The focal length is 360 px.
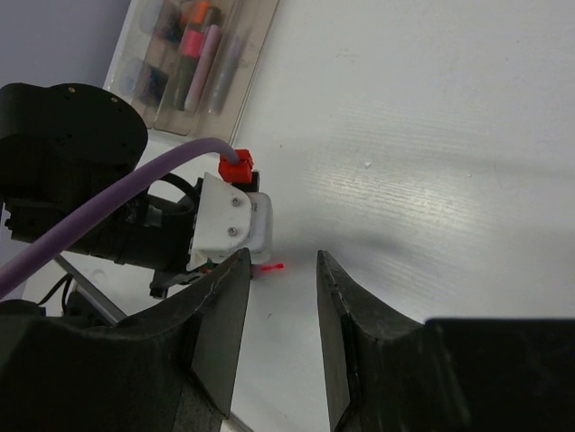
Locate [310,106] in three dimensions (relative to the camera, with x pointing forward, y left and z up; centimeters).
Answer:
(37.7, -2.5, 11.6)

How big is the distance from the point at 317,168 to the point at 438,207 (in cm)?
12.5

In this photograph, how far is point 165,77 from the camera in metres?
0.521

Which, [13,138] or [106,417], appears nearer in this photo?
[106,417]

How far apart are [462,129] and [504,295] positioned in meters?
0.130

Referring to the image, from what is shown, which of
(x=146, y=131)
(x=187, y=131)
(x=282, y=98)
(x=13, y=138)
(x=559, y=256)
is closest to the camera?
(x=13, y=138)

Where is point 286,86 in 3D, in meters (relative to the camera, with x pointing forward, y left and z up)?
(0.402, 0.001, 0.147)

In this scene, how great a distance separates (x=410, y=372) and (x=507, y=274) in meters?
0.249

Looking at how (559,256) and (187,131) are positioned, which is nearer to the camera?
(559,256)

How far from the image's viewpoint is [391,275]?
29.2 centimetres

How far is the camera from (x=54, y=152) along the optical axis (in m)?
0.176

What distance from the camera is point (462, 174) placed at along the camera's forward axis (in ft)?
0.895

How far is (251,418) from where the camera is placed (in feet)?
1.156

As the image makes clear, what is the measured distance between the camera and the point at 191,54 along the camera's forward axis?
47.6 centimetres

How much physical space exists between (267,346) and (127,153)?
240 mm

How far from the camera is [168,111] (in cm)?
52.8

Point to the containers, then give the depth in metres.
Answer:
[254, 54], 0.442 metres

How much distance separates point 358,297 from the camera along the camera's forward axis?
92 millimetres
